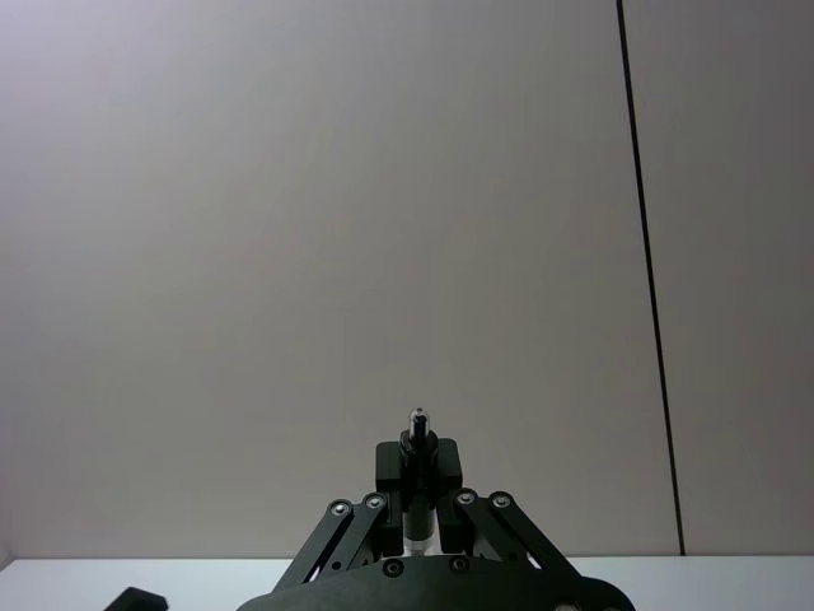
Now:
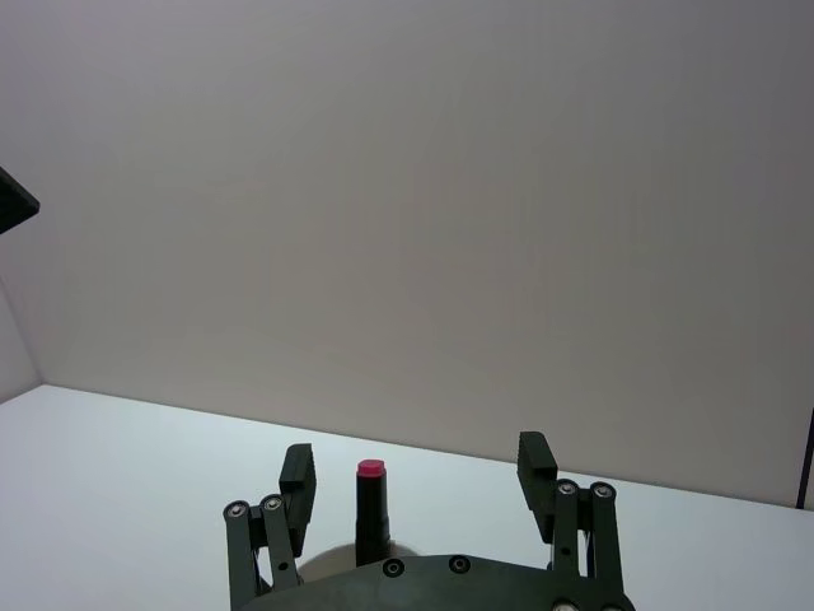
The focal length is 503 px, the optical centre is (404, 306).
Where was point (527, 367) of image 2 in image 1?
[479, 481]
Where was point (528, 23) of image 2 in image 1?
[427, 241]
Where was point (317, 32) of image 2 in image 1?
[260, 252]
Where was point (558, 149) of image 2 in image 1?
[469, 324]
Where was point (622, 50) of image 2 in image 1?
[500, 256]
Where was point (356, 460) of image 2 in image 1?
hidden
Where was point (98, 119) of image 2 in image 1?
[68, 326]
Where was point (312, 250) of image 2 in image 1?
[283, 412]
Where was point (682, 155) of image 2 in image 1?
[558, 322]
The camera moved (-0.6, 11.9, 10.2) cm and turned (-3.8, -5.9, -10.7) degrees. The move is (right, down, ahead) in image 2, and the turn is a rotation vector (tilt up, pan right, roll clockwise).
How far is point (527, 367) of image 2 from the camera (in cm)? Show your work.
Same point in image 1: (479, 481)
Lens distortion: small
Corrected for the turn = (479, 481) rotated by (3.8, 5.9, 10.7) degrees = (500, 463)
Shift in y = 463 - 367 = 96 px
Pixels from centre = 463 - 306 = 157 px
Depth = (focal length * move down - pixels from centre * move ahead) / shift = (503 * 11.9 - 157 * 10.2) / 96 = (5985.7 - 1601.4) / 96 = 4384.3 / 96 = 45.7 cm
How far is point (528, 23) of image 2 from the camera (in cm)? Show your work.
Same point in image 1: (427, 241)
Lens distortion: small
Corrected for the turn = (427, 241) rotated by (3.8, 5.9, 10.7) degrees = (495, 216)
Shift in y = 216 - 23 = 193 px
Pixels from centre = 216 - 306 = -90 px
Depth = (focal length * move down - pixels from centre * move ahead) / shift = (503 * 11.9 - (-90) * 10.2) / 193 = (5985.7 - (-918)) / 193 = 6903.7 / 193 = 35.8 cm
